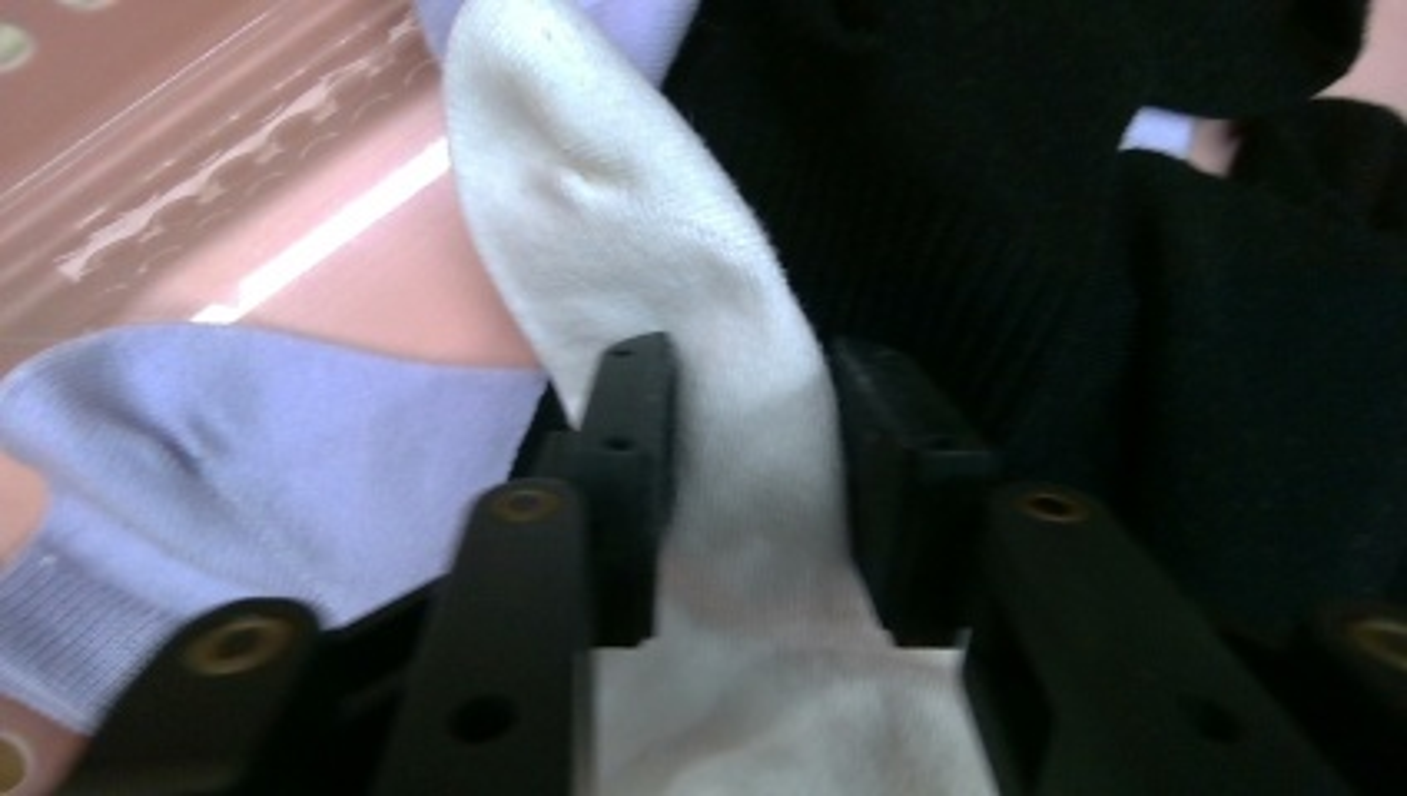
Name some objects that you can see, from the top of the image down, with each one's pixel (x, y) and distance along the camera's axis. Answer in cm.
- black sock: [934, 180], 9.5 cm
- black sock: [1265, 429], 10.7 cm
- lavender sock: [190, 469], 10.8 cm

